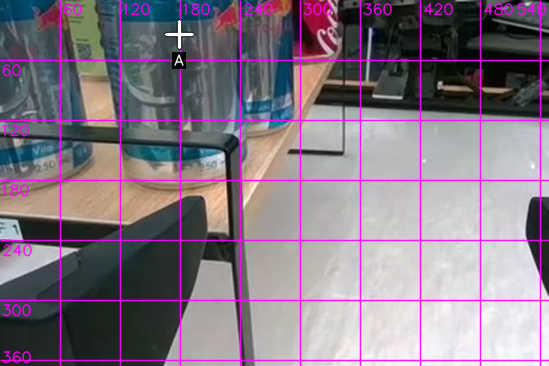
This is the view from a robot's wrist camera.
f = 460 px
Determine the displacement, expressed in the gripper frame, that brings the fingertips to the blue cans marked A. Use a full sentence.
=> Getting the fingertips onto the blue cans marked A requires moving 0.059 m left, 0.035 m up and 0.062 m forward.
